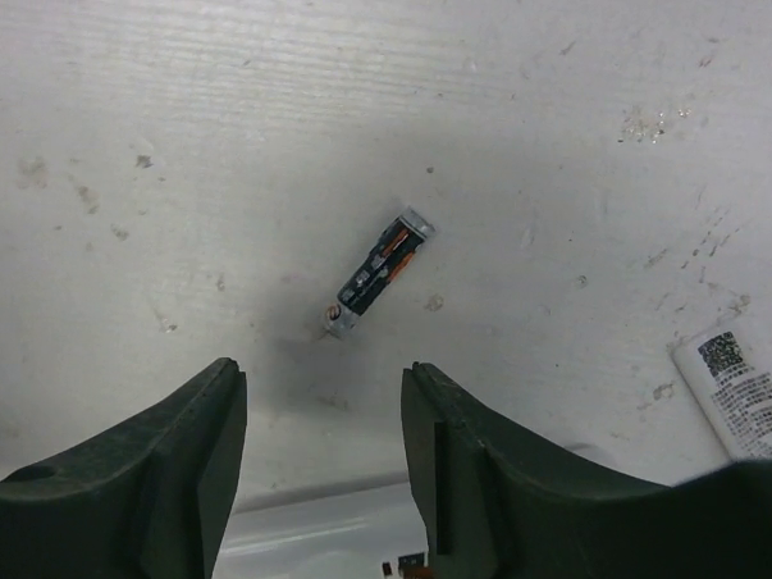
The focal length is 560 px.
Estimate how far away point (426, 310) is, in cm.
16.8
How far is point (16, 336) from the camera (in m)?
0.18
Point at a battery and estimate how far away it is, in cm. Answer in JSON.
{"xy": [411, 231], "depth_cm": 16.0}
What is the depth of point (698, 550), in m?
0.04
